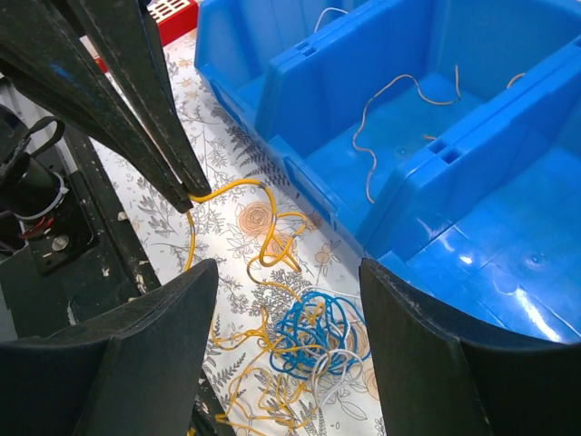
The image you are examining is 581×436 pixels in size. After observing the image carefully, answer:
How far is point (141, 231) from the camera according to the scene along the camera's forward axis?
1.257ft

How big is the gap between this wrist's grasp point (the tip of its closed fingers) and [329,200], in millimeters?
149

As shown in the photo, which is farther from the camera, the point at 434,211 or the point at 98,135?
the point at 434,211

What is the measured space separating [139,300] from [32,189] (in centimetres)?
37.8

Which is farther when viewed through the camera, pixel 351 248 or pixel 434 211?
pixel 351 248

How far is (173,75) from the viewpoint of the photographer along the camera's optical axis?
50.8 cm

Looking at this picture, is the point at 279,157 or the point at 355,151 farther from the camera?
the point at 355,151

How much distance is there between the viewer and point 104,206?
1.410 ft

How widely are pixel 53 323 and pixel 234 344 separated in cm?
19.3

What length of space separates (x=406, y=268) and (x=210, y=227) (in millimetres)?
203

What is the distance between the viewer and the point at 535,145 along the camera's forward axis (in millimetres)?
295

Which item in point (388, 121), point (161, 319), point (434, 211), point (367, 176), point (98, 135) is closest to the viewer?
point (161, 319)

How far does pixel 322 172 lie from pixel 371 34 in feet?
0.438

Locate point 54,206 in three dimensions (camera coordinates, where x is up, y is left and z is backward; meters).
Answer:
(0.018, 0.277, -0.412)

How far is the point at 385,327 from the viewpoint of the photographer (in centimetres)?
10.9

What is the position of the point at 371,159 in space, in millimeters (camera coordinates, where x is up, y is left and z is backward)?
(64, -83, -365)

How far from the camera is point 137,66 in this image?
0.303 ft

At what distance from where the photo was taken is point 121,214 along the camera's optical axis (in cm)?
41.5

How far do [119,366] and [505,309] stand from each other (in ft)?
0.954

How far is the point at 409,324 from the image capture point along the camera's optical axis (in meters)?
0.087

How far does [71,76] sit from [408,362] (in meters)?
0.110

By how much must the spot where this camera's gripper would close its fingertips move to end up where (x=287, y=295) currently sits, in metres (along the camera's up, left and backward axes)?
(-0.046, 0.002, -0.167)

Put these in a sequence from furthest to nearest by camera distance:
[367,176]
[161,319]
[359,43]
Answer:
1. [367,176]
2. [359,43]
3. [161,319]

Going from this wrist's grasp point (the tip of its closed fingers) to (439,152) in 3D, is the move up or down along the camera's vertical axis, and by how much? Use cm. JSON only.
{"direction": "up", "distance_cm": 6.3}

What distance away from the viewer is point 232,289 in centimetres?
33.0

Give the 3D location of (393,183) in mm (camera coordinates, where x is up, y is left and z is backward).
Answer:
(25, -66, -230)

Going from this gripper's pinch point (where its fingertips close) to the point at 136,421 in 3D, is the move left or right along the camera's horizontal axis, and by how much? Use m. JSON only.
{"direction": "left", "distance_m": 0.031}
